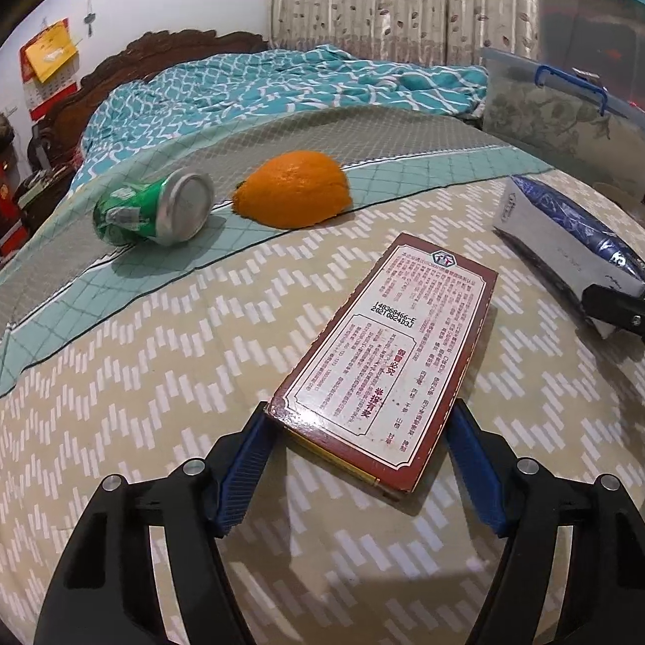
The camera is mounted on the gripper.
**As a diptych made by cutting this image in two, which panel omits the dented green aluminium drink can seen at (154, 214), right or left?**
Right.

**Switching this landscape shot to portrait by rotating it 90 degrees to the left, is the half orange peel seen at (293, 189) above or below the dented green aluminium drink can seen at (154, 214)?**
Above.

